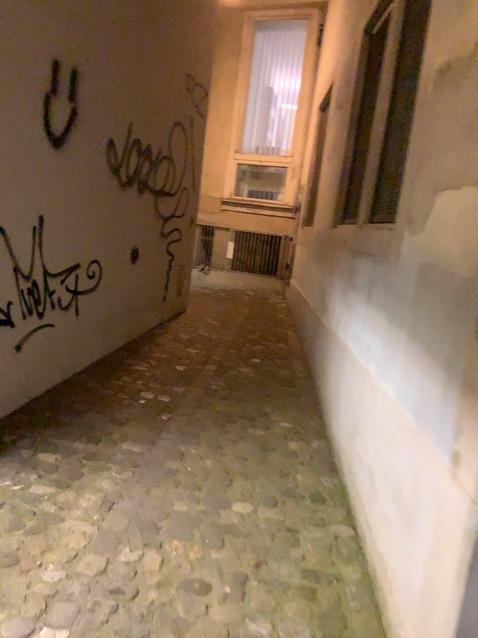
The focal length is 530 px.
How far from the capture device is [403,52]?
2.71 metres

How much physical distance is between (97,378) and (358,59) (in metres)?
3.02

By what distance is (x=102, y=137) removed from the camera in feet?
10.1

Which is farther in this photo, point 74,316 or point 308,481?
point 74,316

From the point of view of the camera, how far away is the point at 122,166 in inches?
133

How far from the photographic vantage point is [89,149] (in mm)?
2965

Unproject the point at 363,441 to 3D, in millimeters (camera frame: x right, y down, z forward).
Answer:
(522, 537, 2195)

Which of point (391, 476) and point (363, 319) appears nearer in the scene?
point (391, 476)

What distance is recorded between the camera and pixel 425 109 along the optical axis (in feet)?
6.70

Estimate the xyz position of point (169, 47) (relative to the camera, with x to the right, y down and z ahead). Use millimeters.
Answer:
(-492, -1891, 3773)

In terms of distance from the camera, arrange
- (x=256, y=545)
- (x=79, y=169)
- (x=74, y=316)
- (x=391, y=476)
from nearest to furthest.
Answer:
(x=391, y=476)
(x=256, y=545)
(x=79, y=169)
(x=74, y=316)

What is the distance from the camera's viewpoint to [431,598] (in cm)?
132

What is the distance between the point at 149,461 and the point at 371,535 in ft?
3.32

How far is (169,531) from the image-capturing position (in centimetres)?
195

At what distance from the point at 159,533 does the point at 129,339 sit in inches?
86.3

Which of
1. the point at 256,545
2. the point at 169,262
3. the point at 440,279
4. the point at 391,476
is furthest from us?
the point at 169,262

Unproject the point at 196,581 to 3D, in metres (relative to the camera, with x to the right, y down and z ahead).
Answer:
(-0.14, 0.88, 1.73)

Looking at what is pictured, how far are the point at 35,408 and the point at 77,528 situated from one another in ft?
3.34

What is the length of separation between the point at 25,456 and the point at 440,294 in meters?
1.84

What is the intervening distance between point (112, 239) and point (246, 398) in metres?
1.34

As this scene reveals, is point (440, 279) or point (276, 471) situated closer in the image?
point (440, 279)

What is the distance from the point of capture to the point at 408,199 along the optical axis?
2.06 metres

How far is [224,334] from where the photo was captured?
4547 millimetres
